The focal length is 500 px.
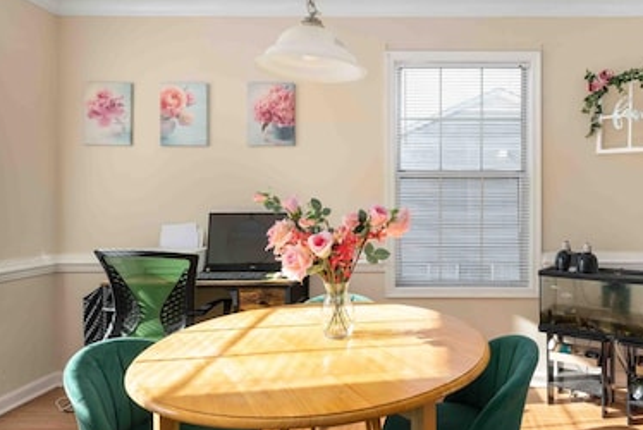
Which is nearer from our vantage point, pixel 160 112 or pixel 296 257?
pixel 296 257

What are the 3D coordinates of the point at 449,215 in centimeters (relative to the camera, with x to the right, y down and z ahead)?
(97, 0, 364)

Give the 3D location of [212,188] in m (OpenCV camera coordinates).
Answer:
(-0.78, -0.20, 3.81)

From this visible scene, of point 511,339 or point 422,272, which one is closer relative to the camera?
point 511,339

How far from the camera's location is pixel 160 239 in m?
3.80

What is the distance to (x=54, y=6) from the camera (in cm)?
386

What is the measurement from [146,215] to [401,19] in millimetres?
2373

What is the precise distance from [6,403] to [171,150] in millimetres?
1957

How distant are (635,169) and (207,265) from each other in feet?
10.4

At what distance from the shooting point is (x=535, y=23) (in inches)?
138

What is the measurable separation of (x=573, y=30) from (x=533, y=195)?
125 cm

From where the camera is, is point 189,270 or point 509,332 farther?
point 509,332

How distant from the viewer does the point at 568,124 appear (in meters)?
3.47

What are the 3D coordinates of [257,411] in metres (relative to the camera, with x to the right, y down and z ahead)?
(-0.16, 0.50, 1.30)

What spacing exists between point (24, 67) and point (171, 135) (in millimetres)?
1008

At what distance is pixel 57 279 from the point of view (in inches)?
155

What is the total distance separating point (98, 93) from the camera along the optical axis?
3.89 m

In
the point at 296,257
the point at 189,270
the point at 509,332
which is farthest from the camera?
the point at 509,332

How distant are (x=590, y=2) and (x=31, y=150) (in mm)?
4081

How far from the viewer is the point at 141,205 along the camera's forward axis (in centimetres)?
387

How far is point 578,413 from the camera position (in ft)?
9.88

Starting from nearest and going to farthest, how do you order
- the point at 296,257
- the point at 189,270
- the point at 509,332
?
the point at 296,257 → the point at 189,270 → the point at 509,332

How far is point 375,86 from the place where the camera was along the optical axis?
3637 millimetres
